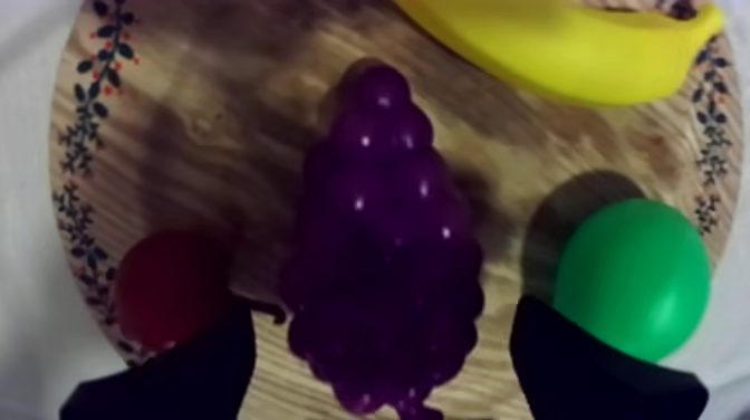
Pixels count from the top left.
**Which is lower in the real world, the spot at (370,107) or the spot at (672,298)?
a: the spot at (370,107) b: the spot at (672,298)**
a

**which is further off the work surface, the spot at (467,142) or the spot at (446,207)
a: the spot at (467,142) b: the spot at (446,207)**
b

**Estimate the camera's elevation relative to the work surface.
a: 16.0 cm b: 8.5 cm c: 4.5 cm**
a

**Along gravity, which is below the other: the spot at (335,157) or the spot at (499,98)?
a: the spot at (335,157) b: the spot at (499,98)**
b

